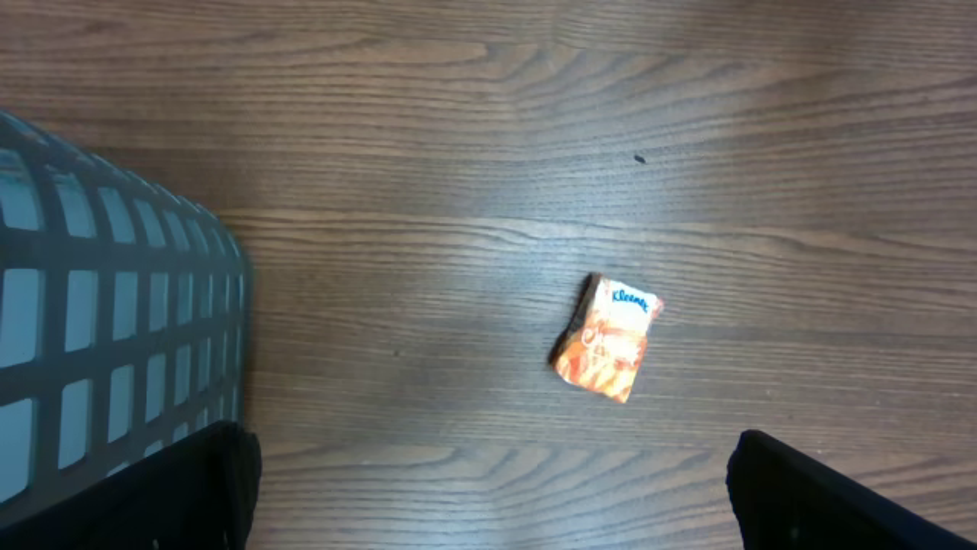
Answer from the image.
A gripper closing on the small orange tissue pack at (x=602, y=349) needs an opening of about 4.9 centimeters.
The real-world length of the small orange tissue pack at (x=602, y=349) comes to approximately 7.2 centimeters.
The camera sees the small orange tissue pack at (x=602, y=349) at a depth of 32.4 centimeters.
